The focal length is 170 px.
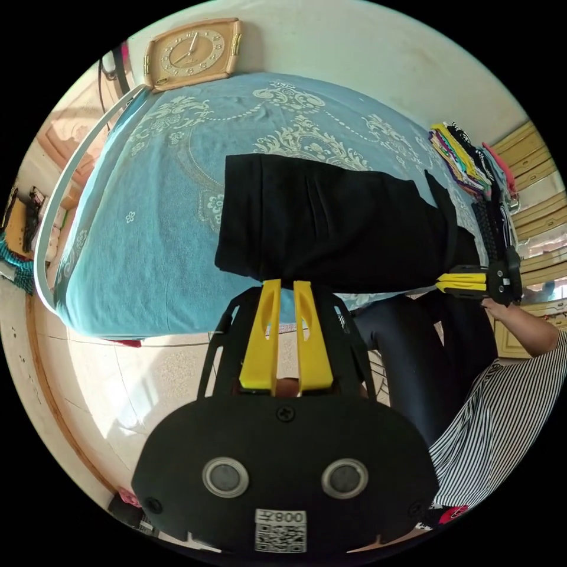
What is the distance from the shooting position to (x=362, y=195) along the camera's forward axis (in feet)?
0.937

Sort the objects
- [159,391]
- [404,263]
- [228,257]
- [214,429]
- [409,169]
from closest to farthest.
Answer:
[214,429], [228,257], [404,263], [409,169], [159,391]

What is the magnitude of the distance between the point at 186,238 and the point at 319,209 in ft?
0.734

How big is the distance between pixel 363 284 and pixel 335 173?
229 mm

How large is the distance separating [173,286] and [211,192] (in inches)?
7.08

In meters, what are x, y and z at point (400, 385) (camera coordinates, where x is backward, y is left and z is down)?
(-0.286, -0.265, 0.222)

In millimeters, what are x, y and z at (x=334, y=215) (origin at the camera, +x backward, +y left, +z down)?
(-252, -82, -120)

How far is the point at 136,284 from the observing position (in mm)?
215

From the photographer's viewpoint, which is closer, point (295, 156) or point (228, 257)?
point (228, 257)

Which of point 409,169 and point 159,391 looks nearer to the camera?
point 409,169

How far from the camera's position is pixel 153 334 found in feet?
0.766

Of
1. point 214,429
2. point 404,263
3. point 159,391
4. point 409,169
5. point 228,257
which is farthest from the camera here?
point 159,391

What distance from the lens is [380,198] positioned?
29.7 centimetres

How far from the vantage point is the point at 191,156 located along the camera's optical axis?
10.29 inches

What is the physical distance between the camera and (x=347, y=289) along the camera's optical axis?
0.871 feet

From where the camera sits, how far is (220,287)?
24.4 centimetres

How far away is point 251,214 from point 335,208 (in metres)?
0.142

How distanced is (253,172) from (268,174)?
25 mm

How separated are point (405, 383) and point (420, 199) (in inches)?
18.39

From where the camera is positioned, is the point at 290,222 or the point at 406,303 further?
the point at 406,303

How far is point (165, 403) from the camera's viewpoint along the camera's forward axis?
2.331ft

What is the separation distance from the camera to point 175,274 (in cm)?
23.1

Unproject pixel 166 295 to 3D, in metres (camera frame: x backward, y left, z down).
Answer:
(-0.225, 0.188, 0.010)
